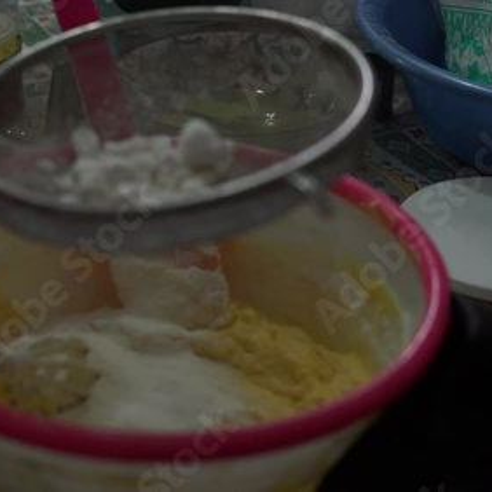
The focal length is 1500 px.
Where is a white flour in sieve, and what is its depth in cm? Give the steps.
Pixel: (142, 166)
Endpoints: (41, 182), (234, 154)
Apparent size = sqrt((234 - 41)**2 + (182 - 154)**2) = 195 px
Physical size ~ 9.8 cm
Distance = focal length * physical size / apparent size = 1500 * 9.8 / 195 = 75.4 cm
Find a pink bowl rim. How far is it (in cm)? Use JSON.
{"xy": [191, 438], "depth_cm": 69.7}
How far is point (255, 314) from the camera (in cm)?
93.1
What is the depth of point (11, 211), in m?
0.740
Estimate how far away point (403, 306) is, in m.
0.838
